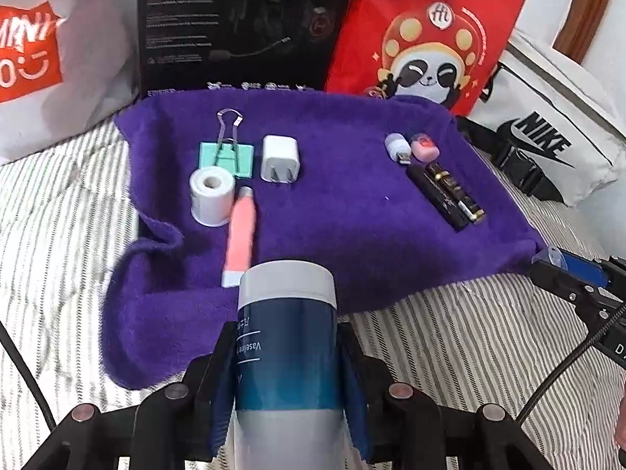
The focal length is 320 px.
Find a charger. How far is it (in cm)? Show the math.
Location: (280, 157)
Endpoints: (261, 158), (300, 161)
Span in the image = √((300 - 261)² + (161 - 158)²) = 39 px
Physical span ≈ 3.0 cm
Distance = focal length × physical span / span in the image = 320 × 3.0 / 39 = 24.6 cm
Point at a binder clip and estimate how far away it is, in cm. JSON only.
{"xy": [225, 152], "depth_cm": 23.7}
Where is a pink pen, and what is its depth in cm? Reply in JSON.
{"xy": [241, 243], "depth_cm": 19.7}
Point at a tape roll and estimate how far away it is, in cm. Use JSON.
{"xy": [212, 194], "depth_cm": 19.3}
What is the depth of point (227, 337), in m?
0.105
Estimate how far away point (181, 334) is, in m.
0.152
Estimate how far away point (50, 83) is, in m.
0.176
